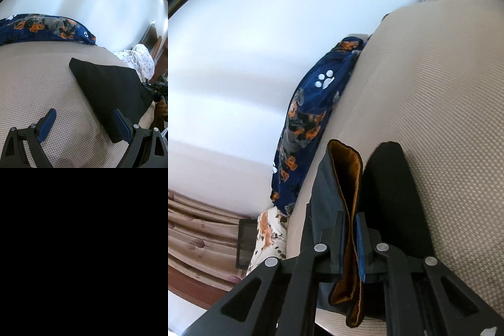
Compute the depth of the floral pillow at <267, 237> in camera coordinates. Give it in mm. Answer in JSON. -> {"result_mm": 937}
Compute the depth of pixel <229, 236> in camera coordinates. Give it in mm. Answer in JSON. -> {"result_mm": 1104}
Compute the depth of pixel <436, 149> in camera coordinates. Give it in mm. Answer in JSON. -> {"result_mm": 118}
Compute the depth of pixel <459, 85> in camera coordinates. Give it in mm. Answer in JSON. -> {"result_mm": 98}
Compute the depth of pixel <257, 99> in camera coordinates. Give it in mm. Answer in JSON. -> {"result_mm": 604}
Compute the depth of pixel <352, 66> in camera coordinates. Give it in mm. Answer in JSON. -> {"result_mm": 435}
